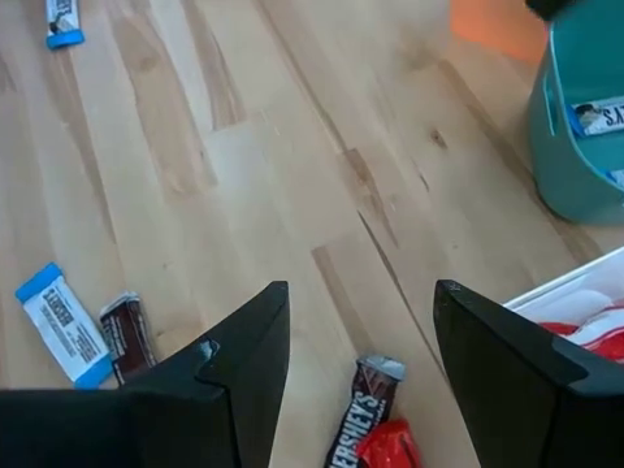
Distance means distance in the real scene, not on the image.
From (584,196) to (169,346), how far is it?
0.282 metres

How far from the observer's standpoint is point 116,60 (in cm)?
39.1

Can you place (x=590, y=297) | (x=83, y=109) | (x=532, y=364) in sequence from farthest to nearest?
(x=83, y=109)
(x=590, y=297)
(x=532, y=364)

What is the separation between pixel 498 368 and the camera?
0.243 feet

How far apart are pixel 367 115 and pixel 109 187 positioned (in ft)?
0.701

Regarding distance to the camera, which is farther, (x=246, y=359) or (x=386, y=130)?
(x=386, y=130)

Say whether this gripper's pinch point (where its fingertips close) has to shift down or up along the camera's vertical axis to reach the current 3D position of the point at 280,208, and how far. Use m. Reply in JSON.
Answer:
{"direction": "up", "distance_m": 0.037}

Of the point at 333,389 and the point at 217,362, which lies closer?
the point at 217,362

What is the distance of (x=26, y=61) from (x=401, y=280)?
1.298 ft

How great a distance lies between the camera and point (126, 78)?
38.2 cm

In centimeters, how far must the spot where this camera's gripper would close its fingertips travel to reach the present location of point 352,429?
17.3

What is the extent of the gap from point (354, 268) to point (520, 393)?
230 millimetres

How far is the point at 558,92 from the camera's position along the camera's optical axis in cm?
24.1

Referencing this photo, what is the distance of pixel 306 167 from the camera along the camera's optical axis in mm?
330

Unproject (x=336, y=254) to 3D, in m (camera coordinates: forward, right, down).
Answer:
(0.302, 0.017, 0.014)

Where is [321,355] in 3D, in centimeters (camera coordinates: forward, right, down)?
(27.8, 0.7, 7.9)

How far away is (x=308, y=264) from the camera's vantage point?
30.1 centimetres

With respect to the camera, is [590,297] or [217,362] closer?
[217,362]

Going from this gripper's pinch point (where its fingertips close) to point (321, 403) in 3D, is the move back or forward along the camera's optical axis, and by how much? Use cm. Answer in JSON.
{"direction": "forward", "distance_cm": 15.8}

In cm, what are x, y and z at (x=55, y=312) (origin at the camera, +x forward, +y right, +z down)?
(29.8, -17.6, 5.4)

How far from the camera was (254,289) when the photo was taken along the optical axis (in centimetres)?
29.9

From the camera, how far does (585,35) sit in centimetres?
28.4

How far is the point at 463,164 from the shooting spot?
317 mm

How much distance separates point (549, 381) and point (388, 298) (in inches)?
9.03

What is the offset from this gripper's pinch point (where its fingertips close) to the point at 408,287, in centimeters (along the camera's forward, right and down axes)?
(17.9, 5.1, 1.9)

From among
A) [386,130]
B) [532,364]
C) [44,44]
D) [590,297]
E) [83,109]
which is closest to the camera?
[532,364]

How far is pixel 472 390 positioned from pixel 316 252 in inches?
8.77
